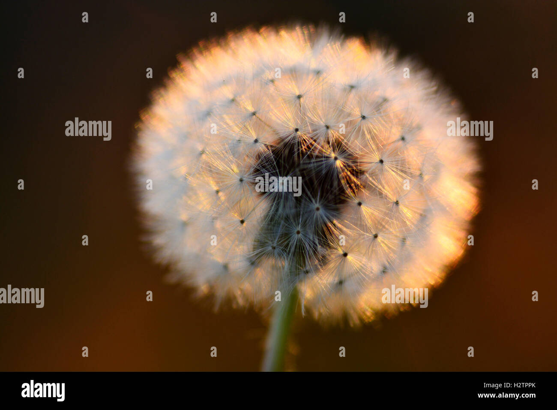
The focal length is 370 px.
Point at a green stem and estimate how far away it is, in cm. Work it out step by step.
Location: (279, 333)
Opposite edges: (269, 371), (294, 286)
Size in the image = sqrt((294 - 269)**2 + (371 - 286)**2) = 89 px
Physical size ~ 1.2 cm
Depth = focal length * physical size / size in the image = 370 * 1.2 / 89 = 5.0 cm
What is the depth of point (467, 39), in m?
0.059
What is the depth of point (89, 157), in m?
0.059
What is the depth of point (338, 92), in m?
0.045
